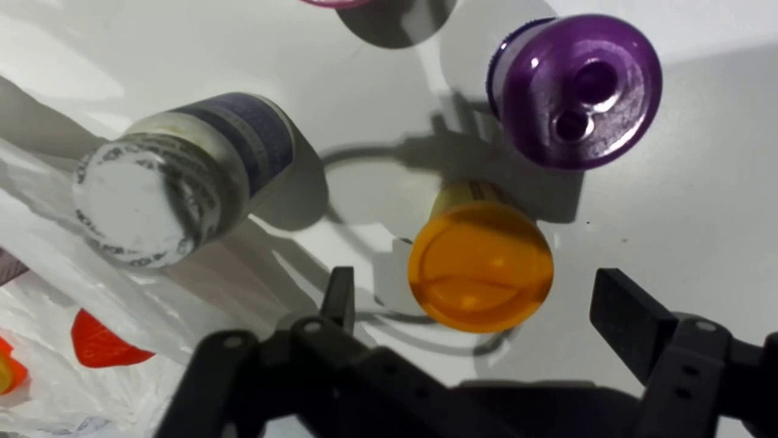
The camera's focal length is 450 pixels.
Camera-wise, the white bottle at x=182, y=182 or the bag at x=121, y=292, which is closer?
Pretty sure it's the white bottle.

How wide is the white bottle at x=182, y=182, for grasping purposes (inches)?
About 1.7 inches.

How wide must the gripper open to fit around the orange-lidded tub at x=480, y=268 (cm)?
Close to 5.2 centimetres.

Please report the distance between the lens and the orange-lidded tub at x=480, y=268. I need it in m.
About 0.162 metres.

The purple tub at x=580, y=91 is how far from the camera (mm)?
Roughly 130 millimetres from the viewpoint.

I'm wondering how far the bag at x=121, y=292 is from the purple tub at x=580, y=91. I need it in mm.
Approximately 173 millimetres.

